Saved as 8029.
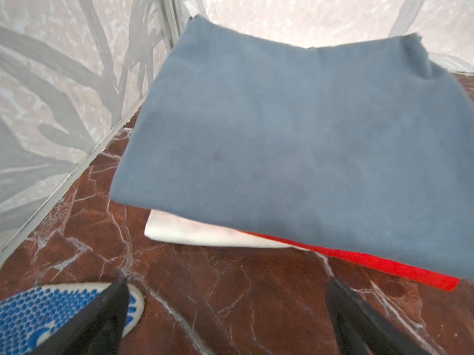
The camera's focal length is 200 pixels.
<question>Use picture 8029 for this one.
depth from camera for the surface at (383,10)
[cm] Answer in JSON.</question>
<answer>{"answer_cm": 31.6}</answer>
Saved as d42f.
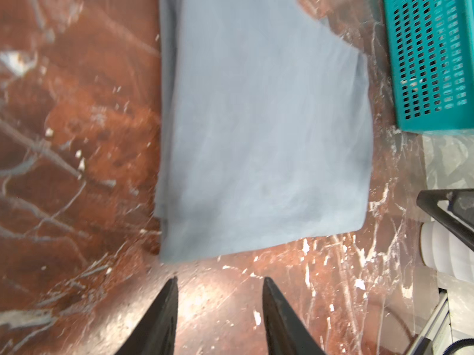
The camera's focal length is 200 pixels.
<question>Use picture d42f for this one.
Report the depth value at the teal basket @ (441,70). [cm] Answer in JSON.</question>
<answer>{"answer_cm": 36.1}</answer>
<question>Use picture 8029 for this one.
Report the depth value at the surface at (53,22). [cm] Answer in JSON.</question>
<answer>{"answer_cm": 21.9}</answer>
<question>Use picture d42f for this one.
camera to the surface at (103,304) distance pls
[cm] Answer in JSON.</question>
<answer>{"answer_cm": 10.3}</answer>
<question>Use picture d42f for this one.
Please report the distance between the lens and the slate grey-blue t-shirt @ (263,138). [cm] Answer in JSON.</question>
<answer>{"answer_cm": 14.8}</answer>
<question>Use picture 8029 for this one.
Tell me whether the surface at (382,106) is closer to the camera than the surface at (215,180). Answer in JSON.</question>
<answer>{"answer": false}</answer>
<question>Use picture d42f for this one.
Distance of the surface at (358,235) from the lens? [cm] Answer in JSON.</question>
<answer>{"answer_cm": 29.3}</answer>
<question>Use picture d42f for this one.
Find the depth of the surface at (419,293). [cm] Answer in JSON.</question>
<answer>{"answer_cm": 43.9}</answer>
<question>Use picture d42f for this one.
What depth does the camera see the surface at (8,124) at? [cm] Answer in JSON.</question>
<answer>{"answer_cm": 8.4}</answer>
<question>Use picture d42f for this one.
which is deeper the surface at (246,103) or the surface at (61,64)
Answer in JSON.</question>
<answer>{"answer": "surface at (246,103)"}</answer>
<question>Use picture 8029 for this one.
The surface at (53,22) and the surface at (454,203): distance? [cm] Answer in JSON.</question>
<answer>{"answer_cm": 39.6}</answer>
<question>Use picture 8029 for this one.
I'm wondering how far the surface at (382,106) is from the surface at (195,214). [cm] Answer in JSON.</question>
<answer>{"answer_cm": 16.6}</answer>
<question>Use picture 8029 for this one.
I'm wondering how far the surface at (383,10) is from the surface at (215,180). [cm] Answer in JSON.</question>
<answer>{"answer_cm": 38.2}</answer>
